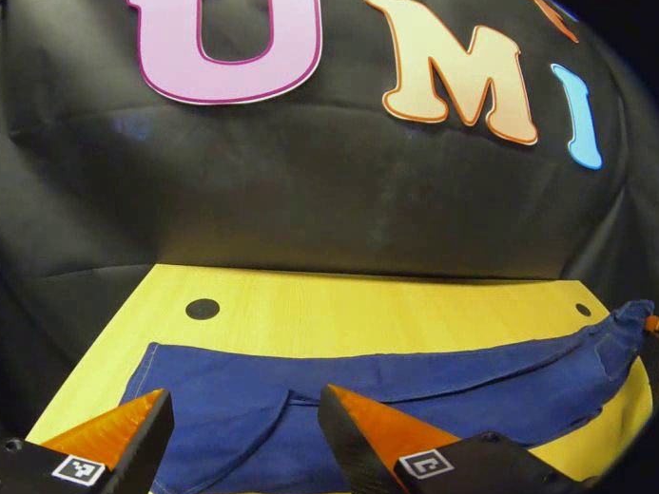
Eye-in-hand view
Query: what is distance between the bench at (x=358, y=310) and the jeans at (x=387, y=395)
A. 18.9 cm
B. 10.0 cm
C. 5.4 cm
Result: A
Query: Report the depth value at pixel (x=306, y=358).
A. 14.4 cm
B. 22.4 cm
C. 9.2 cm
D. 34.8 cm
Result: D
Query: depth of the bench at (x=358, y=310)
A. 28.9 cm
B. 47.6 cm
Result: B
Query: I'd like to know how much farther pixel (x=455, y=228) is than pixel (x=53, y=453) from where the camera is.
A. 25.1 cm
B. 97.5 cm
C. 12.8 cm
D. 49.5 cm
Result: D
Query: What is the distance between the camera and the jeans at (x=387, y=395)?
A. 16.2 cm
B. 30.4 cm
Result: B
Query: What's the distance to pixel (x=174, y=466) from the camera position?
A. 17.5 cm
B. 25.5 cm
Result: A
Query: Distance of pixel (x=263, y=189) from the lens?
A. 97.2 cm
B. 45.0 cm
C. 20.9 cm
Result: B
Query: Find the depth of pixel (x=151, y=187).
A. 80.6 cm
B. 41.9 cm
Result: B
